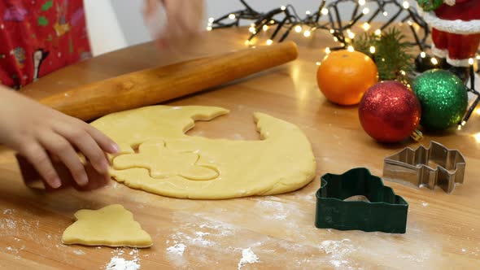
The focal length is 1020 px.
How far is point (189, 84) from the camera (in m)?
1.126
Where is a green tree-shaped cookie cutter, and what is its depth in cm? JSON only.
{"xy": [360, 211], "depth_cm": 88.9}
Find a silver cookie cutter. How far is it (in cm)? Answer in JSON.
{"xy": [426, 167], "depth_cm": 95.1}
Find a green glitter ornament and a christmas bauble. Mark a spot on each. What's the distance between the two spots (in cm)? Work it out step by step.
Green glitter ornament: pixel (440, 98), depth ≈ 102.1 cm
Christmas bauble: pixel (389, 111), depth ≈ 99.7 cm
Difference across the image ≈ 5.7 cm
Depth difference = 102.1 − 99.7 = 2.4 cm
Straight-line distance = √(difference across the image² + depth difference²) = √(5.7² + 2.4²) = 6.2 cm
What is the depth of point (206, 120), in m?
1.088
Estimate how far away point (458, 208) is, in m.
0.924
